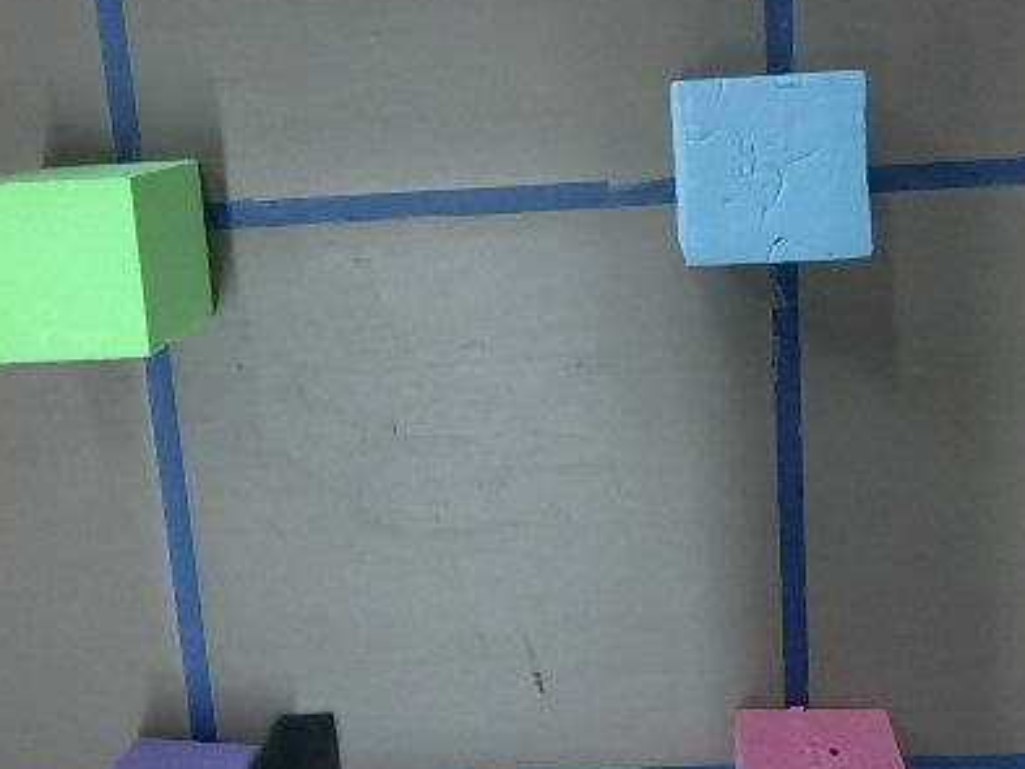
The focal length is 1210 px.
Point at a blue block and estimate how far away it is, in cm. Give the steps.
Pixel: (770, 149)
Opposite edges: (677, 173), (865, 163)
Size in pixels = sqrt((865 - 677)^2 + (173 - 163)^2) = 188 px
Actual size: about 6.0 cm
Depth = focal length * actual size / size in pixels = 1210 * 6.0 / 188 = 38.6 cm
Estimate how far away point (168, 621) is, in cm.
48.7
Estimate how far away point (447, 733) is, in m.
0.493
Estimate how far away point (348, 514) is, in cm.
47.5
